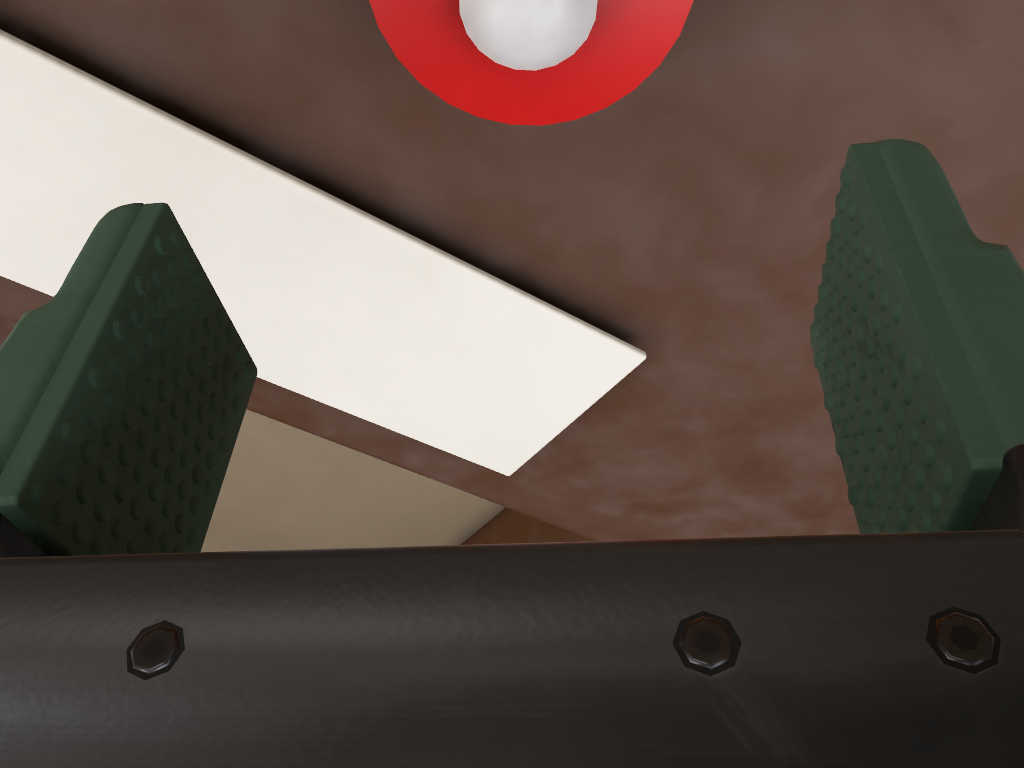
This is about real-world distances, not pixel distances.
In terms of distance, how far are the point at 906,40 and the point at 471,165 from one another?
0.521 ft

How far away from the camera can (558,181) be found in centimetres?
33.2

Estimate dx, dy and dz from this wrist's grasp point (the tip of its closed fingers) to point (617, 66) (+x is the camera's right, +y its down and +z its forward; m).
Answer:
(0.030, -0.070, 0.100)

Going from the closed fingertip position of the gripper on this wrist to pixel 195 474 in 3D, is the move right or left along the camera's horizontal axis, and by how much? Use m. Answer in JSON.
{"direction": "left", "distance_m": 0.047}

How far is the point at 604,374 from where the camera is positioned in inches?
15.56

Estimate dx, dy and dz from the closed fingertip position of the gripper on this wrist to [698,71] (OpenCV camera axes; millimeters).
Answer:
(66, -93, 164)

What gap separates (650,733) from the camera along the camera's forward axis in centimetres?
5.8

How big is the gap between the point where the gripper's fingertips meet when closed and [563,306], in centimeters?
25.5

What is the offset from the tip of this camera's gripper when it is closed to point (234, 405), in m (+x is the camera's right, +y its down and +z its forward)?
(-0.046, 0.021, 0.009)

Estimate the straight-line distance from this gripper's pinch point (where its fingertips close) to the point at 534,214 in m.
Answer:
0.221

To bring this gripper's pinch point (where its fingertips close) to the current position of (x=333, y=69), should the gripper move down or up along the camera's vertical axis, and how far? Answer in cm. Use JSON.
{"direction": "up", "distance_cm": 9.5}

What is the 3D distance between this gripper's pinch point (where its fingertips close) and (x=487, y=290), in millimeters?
228

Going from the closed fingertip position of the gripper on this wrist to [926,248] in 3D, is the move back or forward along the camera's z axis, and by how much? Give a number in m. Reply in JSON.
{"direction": "back", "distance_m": 0.036}

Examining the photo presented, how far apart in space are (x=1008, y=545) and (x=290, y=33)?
28.7 cm

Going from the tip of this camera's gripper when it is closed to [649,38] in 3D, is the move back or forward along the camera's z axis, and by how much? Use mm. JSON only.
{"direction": "forward", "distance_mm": 94}

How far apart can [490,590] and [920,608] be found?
0.032 meters

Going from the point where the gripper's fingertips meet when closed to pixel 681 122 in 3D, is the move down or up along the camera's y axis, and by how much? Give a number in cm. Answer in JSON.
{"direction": "up", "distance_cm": 8.0}

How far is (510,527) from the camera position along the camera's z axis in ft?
5.983

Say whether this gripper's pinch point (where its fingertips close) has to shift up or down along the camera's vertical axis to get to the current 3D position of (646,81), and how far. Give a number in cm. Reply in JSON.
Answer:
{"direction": "up", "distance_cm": 9.0}

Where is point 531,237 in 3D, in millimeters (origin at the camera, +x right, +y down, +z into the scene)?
(8, -62, 354)
